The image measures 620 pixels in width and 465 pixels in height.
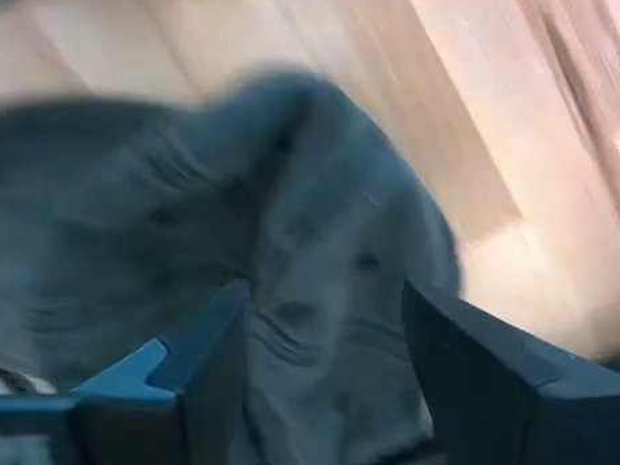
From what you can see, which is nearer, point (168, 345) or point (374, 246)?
point (168, 345)

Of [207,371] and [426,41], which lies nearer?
[207,371]

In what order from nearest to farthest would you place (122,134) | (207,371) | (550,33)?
(207,371) → (550,33) → (122,134)

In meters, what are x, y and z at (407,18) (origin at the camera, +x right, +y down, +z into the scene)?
(0.038, -0.084, 0.172)

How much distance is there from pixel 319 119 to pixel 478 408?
12.7 centimetres

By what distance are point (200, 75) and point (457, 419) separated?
164 millimetres

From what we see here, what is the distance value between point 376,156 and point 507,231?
0.072m

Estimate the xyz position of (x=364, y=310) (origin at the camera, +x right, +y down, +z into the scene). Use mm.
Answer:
(23, 34, 192)

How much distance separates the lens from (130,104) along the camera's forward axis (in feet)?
0.630

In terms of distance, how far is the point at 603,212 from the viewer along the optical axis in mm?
192

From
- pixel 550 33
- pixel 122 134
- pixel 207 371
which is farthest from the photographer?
pixel 122 134

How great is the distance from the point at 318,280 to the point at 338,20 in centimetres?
10.5

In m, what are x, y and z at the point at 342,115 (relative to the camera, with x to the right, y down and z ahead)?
(0.013, -0.046, 0.174)

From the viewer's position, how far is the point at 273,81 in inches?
7.10

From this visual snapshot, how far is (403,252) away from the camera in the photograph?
0.187 meters

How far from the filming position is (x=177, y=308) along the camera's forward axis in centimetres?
20.7

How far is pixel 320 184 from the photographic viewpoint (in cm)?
17.9

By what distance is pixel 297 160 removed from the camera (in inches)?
7.01

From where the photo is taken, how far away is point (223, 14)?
0.582ft

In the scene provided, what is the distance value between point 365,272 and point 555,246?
0.088 m

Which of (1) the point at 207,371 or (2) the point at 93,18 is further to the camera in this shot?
(2) the point at 93,18

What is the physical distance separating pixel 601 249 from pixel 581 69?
7.8 cm

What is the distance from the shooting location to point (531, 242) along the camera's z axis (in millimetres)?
199
